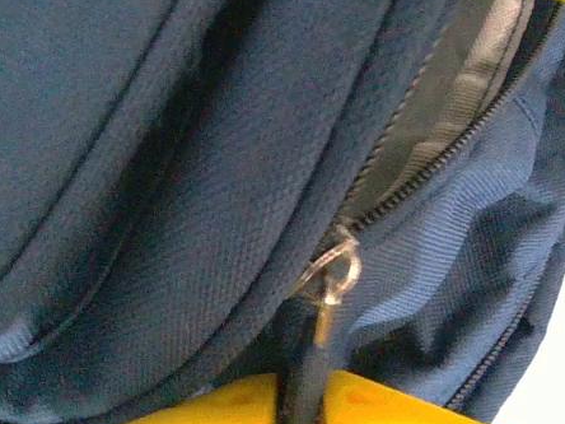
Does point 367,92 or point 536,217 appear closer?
point 367,92

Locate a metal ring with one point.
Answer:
(331, 276)

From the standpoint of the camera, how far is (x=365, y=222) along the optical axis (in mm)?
89

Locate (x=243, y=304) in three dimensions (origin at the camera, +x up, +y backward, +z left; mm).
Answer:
(-13, -70, 5)

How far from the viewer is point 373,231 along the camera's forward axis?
0.295ft

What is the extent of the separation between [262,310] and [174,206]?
0.019 m

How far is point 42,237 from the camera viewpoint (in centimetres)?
6.7

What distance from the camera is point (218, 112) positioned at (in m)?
0.066

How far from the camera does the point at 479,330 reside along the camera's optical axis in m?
0.117

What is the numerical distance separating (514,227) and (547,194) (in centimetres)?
1.2

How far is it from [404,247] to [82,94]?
66mm

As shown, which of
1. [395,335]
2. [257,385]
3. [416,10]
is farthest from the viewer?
[395,335]

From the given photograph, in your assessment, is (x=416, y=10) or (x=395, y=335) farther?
(x=395, y=335)

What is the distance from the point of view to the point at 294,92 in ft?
0.206

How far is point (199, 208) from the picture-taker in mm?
68

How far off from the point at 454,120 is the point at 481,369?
67 mm

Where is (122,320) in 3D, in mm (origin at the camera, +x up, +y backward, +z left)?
(-16, -74, 24)

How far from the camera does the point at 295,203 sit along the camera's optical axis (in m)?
0.066
